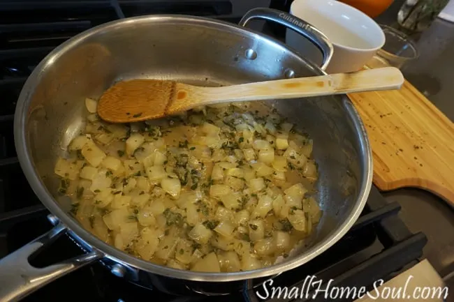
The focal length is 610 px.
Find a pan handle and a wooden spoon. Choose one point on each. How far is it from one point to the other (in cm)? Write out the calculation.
Pan handle: pixel (295, 27), depth ≈ 61.9 cm
Wooden spoon: pixel (193, 96), depth ≈ 61.7 cm
Offset across the image ≈ 12.5 cm
Depth offset = 61.9 - 61.7 = 0.2 cm
Total distance = √(offset across the image² + depth offset²) = √(12.5² + 0.2²) = 12.5 cm
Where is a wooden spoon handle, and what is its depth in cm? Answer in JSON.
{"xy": [308, 86], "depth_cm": 58.7}
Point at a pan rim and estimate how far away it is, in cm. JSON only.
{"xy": [142, 263], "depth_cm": 44.1}
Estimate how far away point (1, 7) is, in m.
0.64
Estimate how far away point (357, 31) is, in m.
0.72
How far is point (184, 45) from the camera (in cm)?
66.5
